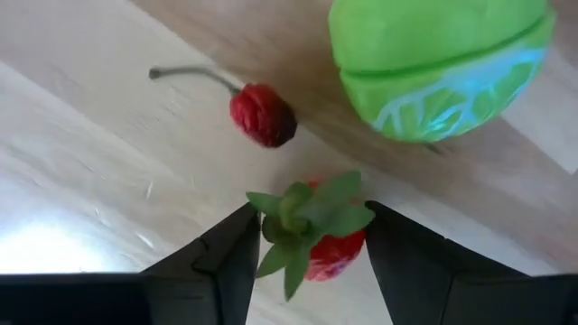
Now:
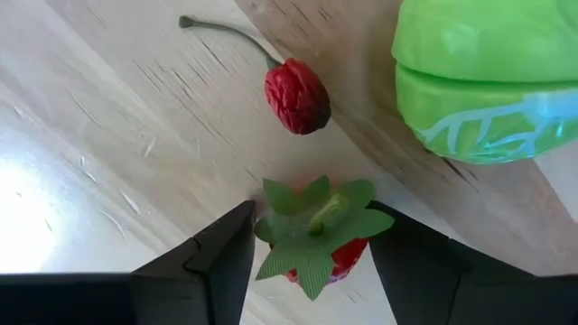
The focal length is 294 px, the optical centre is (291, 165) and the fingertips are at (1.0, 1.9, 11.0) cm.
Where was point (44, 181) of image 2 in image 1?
[68, 235]
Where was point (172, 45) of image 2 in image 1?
[148, 95]
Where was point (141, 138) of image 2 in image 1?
[141, 181]
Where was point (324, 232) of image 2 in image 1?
[310, 231]
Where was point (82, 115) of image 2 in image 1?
[87, 172]
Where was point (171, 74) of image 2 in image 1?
[153, 120]
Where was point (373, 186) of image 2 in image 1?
[354, 180]
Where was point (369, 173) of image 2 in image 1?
[348, 169]
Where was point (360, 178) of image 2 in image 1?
[342, 174]
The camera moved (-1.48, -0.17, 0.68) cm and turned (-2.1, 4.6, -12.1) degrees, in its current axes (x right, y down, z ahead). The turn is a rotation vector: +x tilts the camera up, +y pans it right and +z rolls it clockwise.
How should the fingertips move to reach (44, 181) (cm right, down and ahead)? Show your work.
In image 1: (68, 235)
Lens distortion: small
Without the rotation = (68, 235) rotated by (2.1, -4.6, 12.1) degrees = (20, 174)
Disparity in x = 20 - 44 = -24 px
Pixels from centre = 20 - 291 = -271 px
Depth = (focal length · move right - pixels from centre · move ahead) / disparity = (294 · (-1.48) - (-271) · 0.68) / (-24) = (-435.12 - (-184.28)) / (-24) = -250.84 / (-24) = 10.5 cm
Right of the camera ≈ -9.0 cm
Down from the camera ≈ 0.6 cm
Offset = (right, down, depth) - fingertips = (-9.0, 0.6, 10.5) - (1.0, 1.9, 11.0) = (-10.0, -1.3, -0.5) cm
Between the fingers? no
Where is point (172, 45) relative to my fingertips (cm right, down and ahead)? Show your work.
In image 1: (148, 95)
Lens distortion: small
Without the rotation = (148, 95) rotated by (2.1, -4.6, 12.1) degrees = (136, 48)
Disparity in x = 136 - 172 = -36 px
Pixels from centre = 136 - 291 = -155 px
Depth = (focal length · move right - pixels from centre · move ahead) / disparity = (294 · (-1.48) - (-155) · 0.68) / (-36) = (-435.12 - (-105.4)) / (-36) = -329.72 / (-36) = 9.2 cm
Right of the camera = (x - centre x) · depth / focal length = (172 - 291) · 9.2 / 294 = -3.7 cm
Down from the camera = (y - centre y) · depth / focal length = (45 - 165) · 9.2 / 294 = -3.8 cm
Offset = (right, down, depth) - fingertips = (-3.7, -3.8, 9.2) - (1.0, 1.9, 11.0) = (-4.7, -5.7, -1.8) cm
Between the fingers? no
